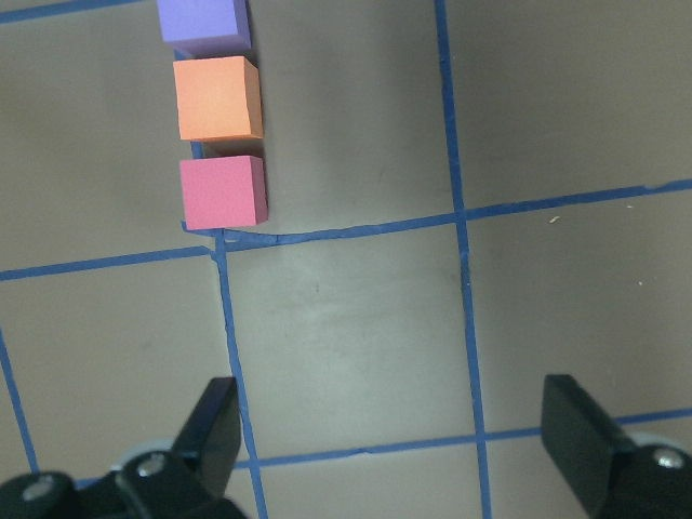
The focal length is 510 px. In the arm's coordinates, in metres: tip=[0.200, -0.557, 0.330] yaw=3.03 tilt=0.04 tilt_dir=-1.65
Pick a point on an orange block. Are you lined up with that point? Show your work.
Orange block: at (220, 105)
Going straight down, the gripper lands at: (375, 241)
Error right in the image ~ -0.126 m
Error up in the image ~ 0.122 m
Image right, in the arm's axes = (cos(yaw), sin(yaw)) = (cos(3.03), sin(3.03)) = (-0.994, 0.111)
Image up, in the arm's axes = (-sin(yaw), cos(yaw)) = (-0.111, -0.994)
Move = error right * image right + error up * image up = -0.126 * (-0.994, 0.111) + 0.122 * (-0.111, -0.994) = (0.112, -0.135) m
Goal = tip + move = (0.200, -0.557) + (0.112, -0.135) = (0.312, -0.692) m
Distance to move = sqrt(0.112**2 + (-0.135)**2) = 0.175 m
Lined up (within 0.02 m)? 0.175 >= 0.02, so no
